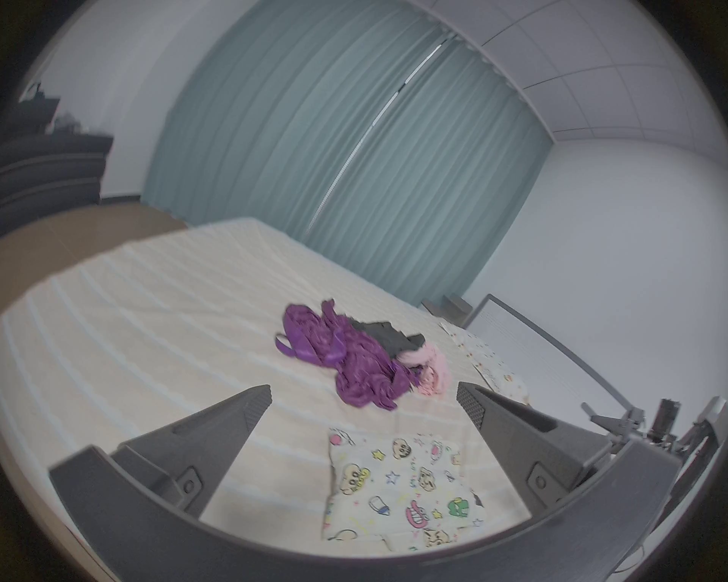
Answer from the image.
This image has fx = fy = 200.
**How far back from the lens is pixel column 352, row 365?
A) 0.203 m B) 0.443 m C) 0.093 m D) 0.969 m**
B)

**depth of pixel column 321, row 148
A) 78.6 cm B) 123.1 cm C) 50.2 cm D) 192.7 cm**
B)

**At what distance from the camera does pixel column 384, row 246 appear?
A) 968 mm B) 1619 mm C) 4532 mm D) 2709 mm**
B)

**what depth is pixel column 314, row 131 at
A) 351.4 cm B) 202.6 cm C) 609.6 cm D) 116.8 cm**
D)

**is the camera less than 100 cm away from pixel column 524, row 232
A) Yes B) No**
B)

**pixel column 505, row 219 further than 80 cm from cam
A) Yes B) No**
A)

